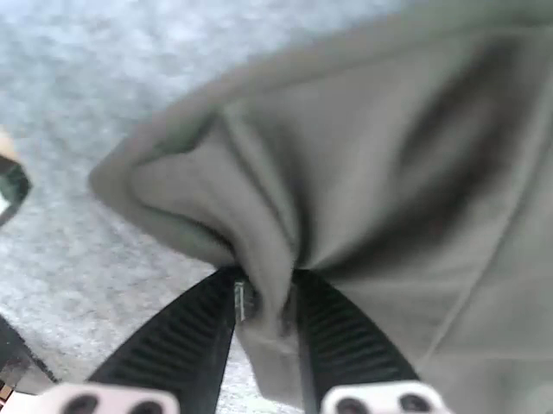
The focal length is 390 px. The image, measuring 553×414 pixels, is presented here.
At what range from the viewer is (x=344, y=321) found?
100mm

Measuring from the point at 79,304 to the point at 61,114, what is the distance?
0.087 m

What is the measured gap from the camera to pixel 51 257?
0.419 feet

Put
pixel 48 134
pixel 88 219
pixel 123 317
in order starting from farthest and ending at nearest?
pixel 123 317 > pixel 88 219 > pixel 48 134

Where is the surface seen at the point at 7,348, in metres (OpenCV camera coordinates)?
(-0.131, 0.067, 0.183)

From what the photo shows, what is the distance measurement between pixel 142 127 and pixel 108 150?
0.042 ft

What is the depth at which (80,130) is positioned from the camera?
0.292 ft

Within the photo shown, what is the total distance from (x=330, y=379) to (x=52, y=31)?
0.089 meters

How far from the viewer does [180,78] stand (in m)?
0.076

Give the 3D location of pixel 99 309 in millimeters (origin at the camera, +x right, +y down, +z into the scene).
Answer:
(-69, 38, 147)

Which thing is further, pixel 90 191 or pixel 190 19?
pixel 90 191

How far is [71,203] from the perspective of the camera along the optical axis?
108 mm

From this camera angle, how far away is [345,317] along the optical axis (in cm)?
10.1

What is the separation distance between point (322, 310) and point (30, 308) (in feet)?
0.405

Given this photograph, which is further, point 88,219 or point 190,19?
point 88,219

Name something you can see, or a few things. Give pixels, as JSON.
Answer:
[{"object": "olive shirt", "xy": [389, 173]}]

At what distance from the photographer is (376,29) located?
0.215ft

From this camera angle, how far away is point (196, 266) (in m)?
0.114
